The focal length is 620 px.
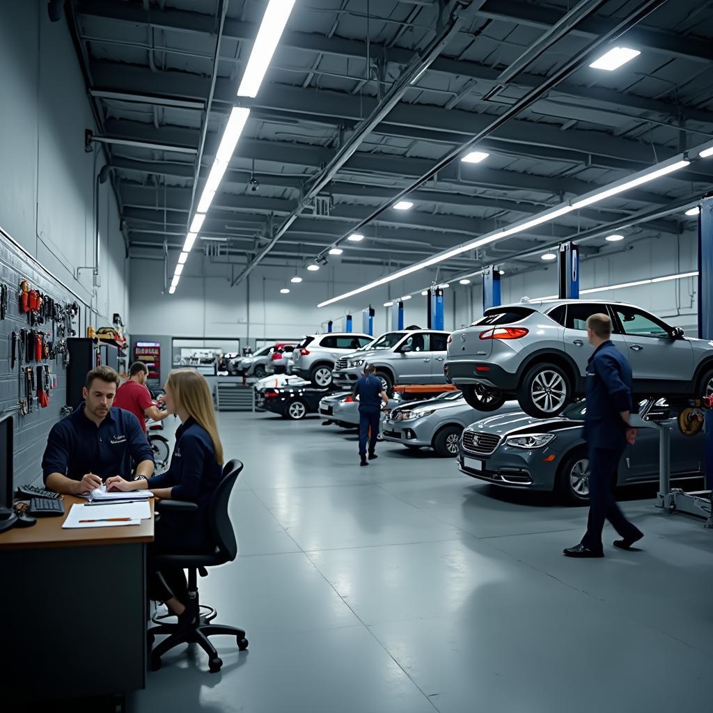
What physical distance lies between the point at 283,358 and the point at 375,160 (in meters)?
8.16

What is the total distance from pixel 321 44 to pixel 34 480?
662 centimetres

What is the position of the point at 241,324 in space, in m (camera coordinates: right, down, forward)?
(-5.08, -1.43, 27.36)

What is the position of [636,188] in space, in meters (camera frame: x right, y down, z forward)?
(6.93, -4.16, 15.36)

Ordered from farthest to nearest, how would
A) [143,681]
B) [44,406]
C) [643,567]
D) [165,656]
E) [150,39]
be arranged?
[150,39]
[44,406]
[643,567]
[165,656]
[143,681]

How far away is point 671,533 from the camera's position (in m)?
5.54

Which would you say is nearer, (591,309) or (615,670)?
(615,670)

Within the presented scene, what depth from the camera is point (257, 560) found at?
4859mm

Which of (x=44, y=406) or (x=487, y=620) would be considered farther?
(x=44, y=406)

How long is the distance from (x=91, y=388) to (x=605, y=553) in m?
4.03

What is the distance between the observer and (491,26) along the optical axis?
836 centimetres

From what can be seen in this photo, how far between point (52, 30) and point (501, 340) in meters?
6.07

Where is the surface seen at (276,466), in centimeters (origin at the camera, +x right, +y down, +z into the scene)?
(-124, 169, 955)

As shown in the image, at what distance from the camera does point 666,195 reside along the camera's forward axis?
1648 centimetres

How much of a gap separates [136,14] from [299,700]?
8.20 m

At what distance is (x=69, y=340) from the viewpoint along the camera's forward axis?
24.3 ft

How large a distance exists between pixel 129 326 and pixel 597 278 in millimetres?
18652

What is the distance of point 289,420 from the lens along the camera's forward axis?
706 inches

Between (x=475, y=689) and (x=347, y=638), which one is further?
(x=347, y=638)

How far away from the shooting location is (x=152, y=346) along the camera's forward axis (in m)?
25.3

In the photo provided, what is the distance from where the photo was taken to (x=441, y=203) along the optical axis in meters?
17.5

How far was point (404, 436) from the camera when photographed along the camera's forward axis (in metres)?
10.2

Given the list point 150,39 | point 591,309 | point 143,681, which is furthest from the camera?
point 150,39
